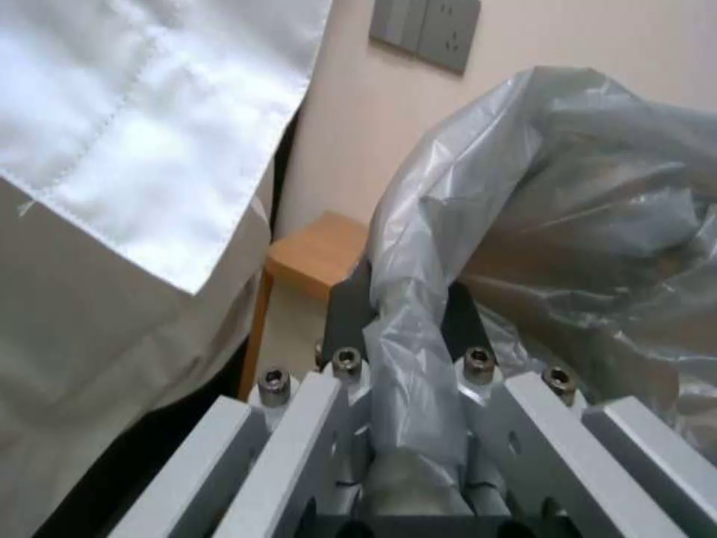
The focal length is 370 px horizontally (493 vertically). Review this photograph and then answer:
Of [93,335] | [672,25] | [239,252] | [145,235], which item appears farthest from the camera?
[672,25]

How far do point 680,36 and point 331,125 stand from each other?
571mm

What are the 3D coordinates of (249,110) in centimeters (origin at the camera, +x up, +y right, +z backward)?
(3.5, -3.3, -10.8)

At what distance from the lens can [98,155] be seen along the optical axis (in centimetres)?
9.5

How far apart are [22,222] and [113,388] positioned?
9.2 cm

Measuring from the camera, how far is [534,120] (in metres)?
0.12

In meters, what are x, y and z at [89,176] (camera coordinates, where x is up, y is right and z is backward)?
(0.018, -0.069, -0.093)

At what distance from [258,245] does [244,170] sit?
12.5 centimetres

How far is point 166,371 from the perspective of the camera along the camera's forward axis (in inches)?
9.31

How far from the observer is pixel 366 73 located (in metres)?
0.64

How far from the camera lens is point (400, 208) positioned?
11.5 centimetres

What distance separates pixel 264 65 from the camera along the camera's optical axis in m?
0.11

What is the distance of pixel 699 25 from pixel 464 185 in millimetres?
725

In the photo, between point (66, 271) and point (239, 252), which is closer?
point (66, 271)

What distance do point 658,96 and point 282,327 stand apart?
66.0 cm

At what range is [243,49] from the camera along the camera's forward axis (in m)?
0.11

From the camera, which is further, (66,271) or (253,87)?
(66,271)

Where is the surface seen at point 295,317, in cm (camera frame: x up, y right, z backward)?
(-3.8, -6.6, -37.7)

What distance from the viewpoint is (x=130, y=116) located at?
100mm

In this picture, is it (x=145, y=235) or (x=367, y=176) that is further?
(x=367, y=176)

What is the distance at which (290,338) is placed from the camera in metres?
0.38

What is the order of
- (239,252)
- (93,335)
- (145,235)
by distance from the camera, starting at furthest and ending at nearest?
(239,252) → (93,335) → (145,235)
